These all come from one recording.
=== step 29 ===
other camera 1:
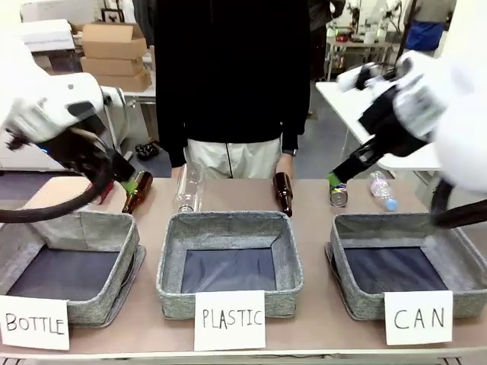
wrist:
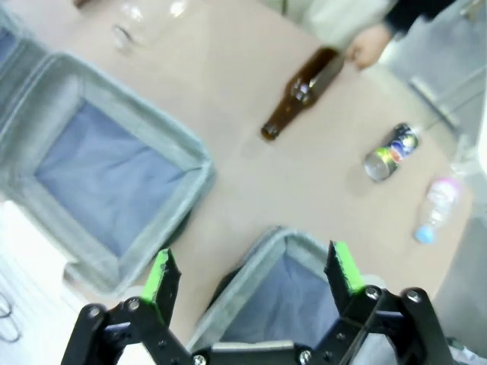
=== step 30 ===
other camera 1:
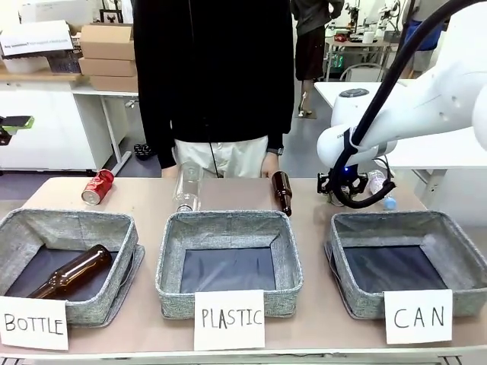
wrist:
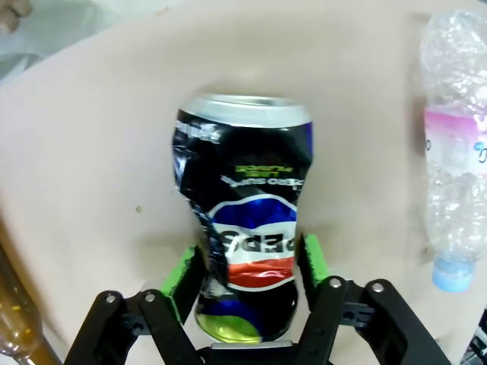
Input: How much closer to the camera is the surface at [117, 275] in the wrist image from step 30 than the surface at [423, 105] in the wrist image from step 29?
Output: 122.5 centimeters
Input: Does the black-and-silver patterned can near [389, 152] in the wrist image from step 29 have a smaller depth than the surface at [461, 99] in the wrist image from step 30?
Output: no
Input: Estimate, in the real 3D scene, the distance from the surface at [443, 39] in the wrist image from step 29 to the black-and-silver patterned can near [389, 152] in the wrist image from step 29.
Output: 166.2 centimeters
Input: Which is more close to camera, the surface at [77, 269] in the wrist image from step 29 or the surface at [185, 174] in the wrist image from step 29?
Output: the surface at [77, 269] in the wrist image from step 29
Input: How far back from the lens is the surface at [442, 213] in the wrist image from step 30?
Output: 13.6 centimeters
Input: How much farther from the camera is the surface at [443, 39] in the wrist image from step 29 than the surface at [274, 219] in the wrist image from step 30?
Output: 116.9 centimeters
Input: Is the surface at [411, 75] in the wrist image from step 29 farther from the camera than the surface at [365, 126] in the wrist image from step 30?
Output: yes
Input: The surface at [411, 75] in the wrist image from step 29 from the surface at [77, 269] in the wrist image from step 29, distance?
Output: 178.0 centimeters
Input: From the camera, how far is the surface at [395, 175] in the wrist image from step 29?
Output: 43.6 centimeters
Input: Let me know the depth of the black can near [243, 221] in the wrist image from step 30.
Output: 10.8 centimeters
